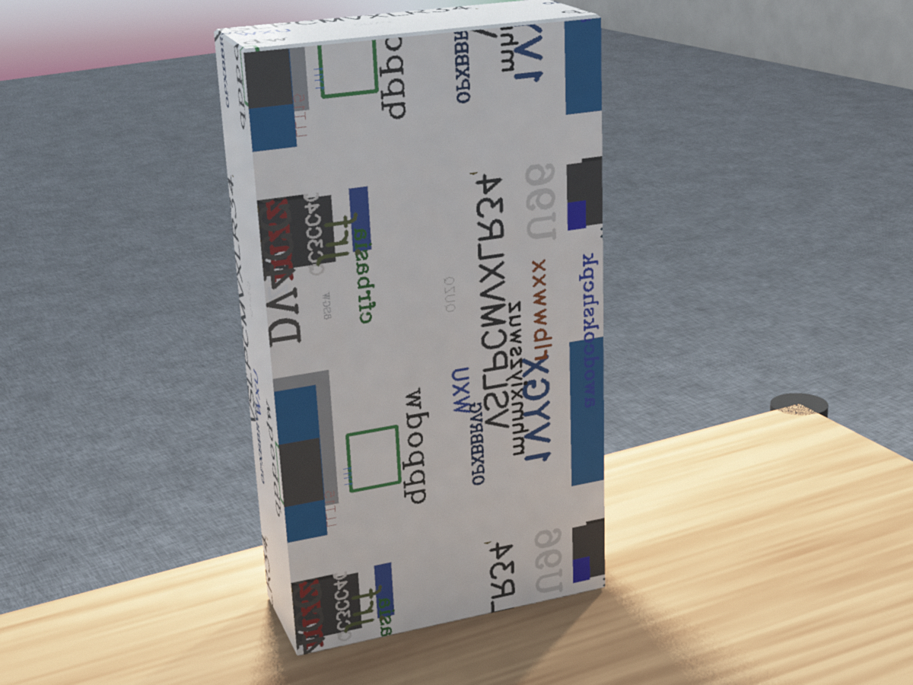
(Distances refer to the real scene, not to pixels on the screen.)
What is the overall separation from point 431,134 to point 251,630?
0.493 feet

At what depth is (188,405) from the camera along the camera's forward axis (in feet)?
6.903

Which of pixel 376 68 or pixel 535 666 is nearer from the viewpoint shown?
pixel 376 68

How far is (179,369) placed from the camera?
223.4 cm

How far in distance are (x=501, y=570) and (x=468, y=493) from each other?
2.7cm

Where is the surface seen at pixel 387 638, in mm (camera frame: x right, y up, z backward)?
(-19, -82, -420)

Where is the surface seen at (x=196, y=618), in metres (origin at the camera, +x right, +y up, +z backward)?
(-0.074, -0.079, -0.435)

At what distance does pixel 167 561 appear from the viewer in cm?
168.4

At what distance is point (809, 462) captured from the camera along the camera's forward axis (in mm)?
515

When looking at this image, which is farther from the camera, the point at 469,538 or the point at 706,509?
the point at 706,509

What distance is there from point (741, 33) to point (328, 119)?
420.8cm

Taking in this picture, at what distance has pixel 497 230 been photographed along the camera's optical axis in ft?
1.289

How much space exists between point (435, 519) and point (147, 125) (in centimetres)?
356.5

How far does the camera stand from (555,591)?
1.428 feet

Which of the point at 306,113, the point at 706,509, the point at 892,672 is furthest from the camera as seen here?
the point at 706,509

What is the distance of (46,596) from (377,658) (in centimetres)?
129.3

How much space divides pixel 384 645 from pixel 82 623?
89mm

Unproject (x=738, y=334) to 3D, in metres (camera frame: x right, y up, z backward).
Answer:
(0.421, 0.012, -2.276)

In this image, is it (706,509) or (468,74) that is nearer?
(468,74)

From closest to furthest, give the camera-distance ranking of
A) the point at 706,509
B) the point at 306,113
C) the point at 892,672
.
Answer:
the point at 306,113 < the point at 892,672 < the point at 706,509

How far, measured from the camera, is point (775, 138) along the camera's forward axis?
344.5 centimetres

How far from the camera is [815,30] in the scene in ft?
13.579

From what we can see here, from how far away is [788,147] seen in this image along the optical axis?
3.359 m
